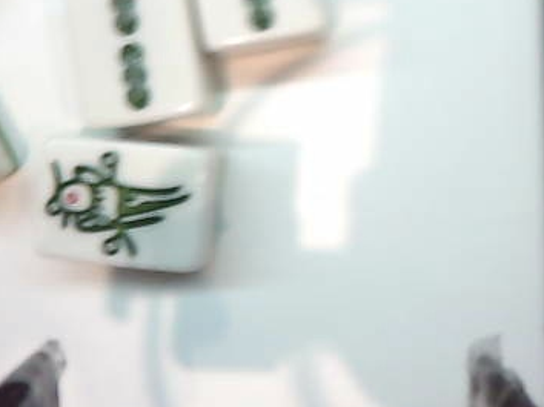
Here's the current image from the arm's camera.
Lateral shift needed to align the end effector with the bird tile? 1.7 inches left
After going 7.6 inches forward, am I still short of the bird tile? No
